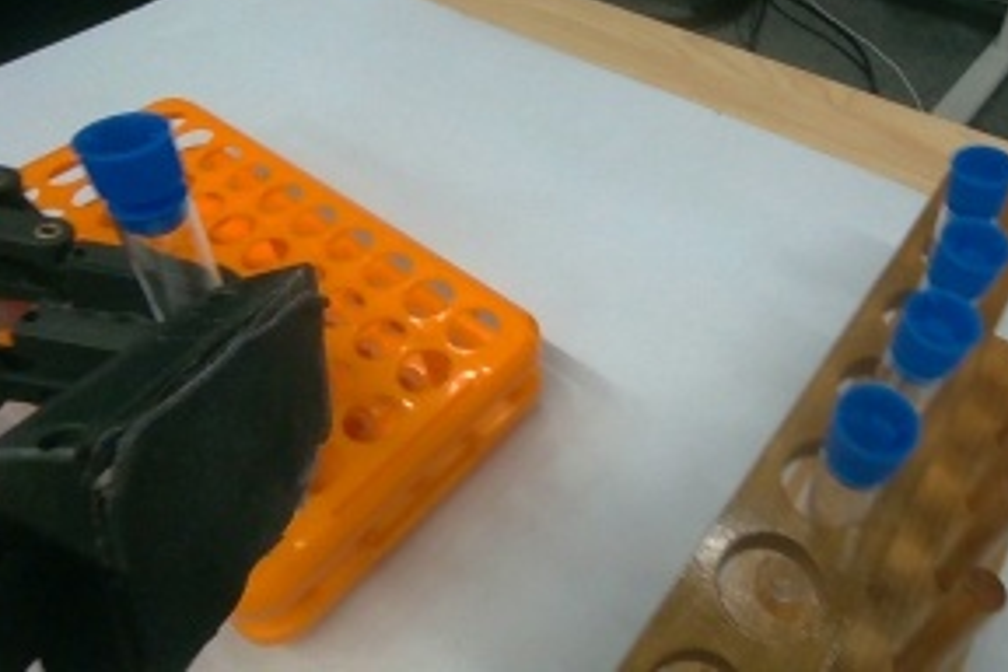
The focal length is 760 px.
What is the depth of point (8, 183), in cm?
18.0
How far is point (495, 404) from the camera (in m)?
0.251
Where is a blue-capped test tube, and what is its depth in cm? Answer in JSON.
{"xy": [120, 145], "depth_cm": 13.5}
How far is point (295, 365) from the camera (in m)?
0.080
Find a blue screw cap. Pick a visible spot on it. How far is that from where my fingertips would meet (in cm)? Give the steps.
Where the fingertips would meet: at (678, 295), depth ≈ 11.2 cm
Blue screw cap: at (981, 166), depth ≈ 19.8 cm
Ahead = object depth - fingertip depth = 19.8 - 11.2 = 8.6 cm
Right of the fingertips ≈ 8.6 cm
Down from the fingertips ≈ -2.9 cm
Total distance = sqrt(ahead^2 + right^2 + down^2) = sqrt(8.6^2 + 8.6^2 + (-2.9)^2) = 12.5 cm
